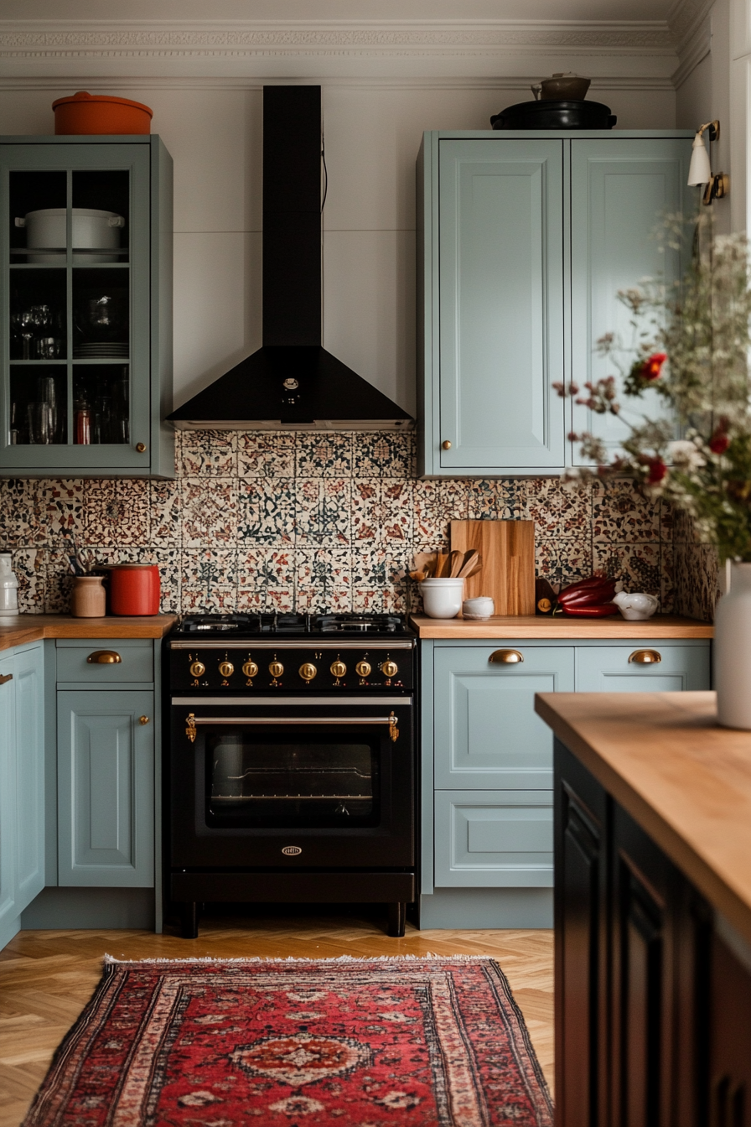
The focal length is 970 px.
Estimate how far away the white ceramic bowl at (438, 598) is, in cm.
333.4
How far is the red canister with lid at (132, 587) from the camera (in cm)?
338.3
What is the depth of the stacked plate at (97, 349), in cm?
327.7
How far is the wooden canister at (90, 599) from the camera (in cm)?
333.4
